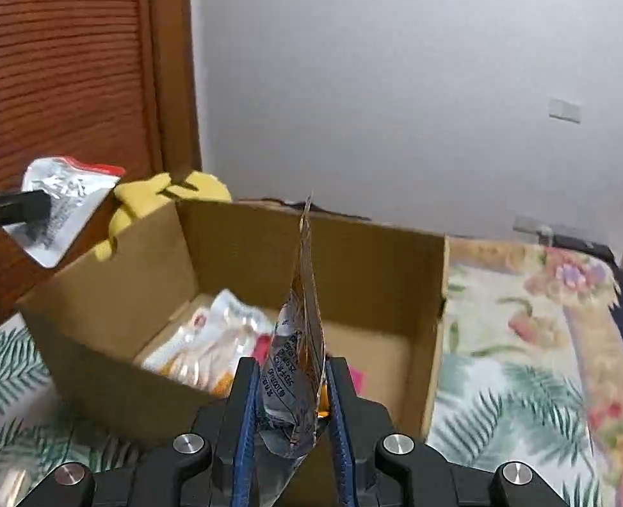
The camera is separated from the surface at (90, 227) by 37 inches.
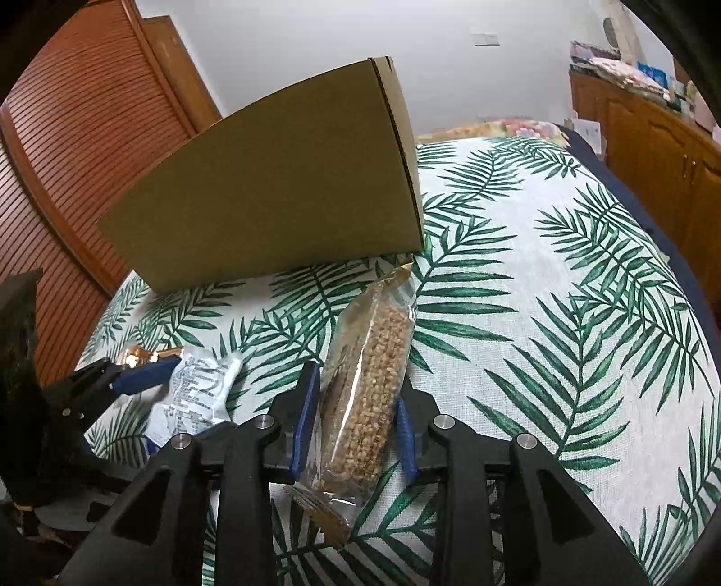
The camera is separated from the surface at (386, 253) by 7 inches.
